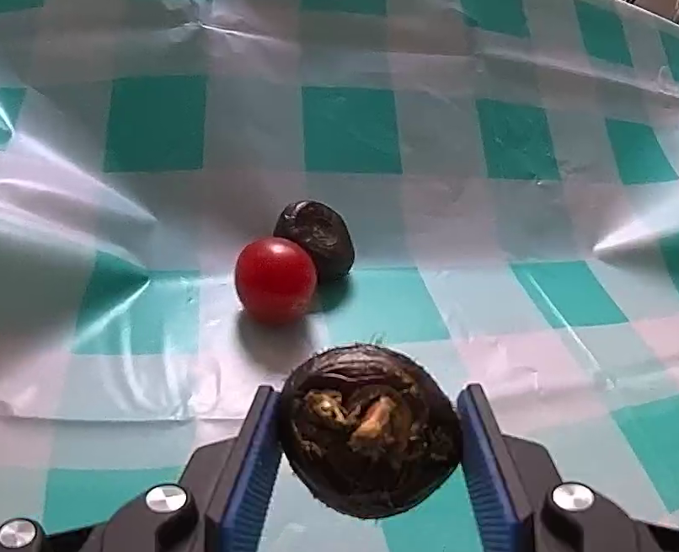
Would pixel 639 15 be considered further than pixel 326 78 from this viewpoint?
Yes

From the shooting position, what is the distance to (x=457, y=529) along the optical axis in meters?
0.156

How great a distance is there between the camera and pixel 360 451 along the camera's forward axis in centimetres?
9.9

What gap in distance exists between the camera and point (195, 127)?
0.271 m

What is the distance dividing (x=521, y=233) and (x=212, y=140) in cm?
19.0

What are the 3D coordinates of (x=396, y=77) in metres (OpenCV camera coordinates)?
(0.034, -0.124, 0.306)

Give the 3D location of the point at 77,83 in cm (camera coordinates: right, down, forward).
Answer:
(-15.3, -11.0, 25.8)

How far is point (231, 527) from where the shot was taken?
72 millimetres

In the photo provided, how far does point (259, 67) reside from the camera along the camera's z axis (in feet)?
0.934

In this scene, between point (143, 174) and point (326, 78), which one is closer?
point (143, 174)

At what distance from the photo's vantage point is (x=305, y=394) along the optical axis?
108 millimetres

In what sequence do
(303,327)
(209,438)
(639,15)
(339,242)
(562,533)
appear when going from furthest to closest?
(639,15), (339,242), (303,327), (209,438), (562,533)

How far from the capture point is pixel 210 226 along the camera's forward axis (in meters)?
0.264

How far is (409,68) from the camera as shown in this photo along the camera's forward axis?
30.9cm

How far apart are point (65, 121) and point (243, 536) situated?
260mm

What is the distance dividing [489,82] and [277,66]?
0.142 m

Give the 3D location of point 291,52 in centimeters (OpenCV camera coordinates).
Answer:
(-3.0, -13.4, 29.2)

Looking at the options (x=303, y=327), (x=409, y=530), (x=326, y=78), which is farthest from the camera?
(x=326, y=78)

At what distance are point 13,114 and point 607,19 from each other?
0.451 metres

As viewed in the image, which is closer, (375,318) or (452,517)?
(452,517)

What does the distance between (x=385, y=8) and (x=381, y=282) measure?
0.607ft

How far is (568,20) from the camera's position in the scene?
0.350 meters

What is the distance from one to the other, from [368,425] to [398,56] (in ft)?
0.886
